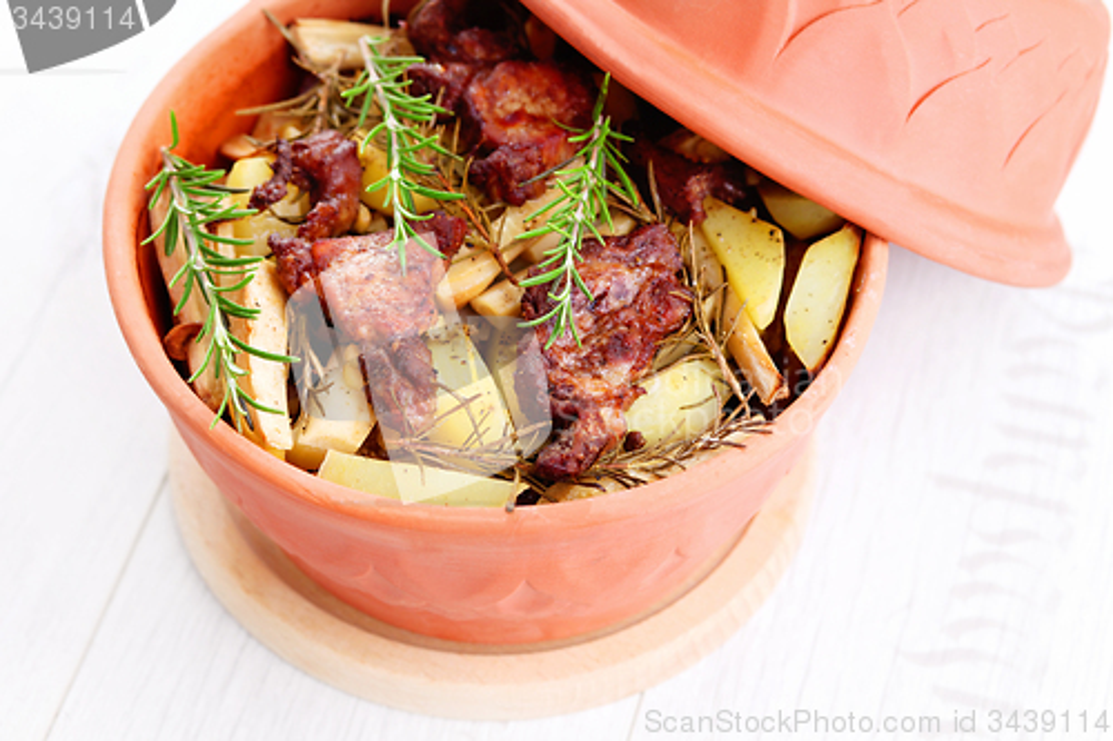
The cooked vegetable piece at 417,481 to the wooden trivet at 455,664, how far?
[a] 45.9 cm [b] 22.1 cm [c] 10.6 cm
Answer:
c
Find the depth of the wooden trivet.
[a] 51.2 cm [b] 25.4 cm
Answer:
a
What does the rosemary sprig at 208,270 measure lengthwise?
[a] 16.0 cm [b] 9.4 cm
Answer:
b
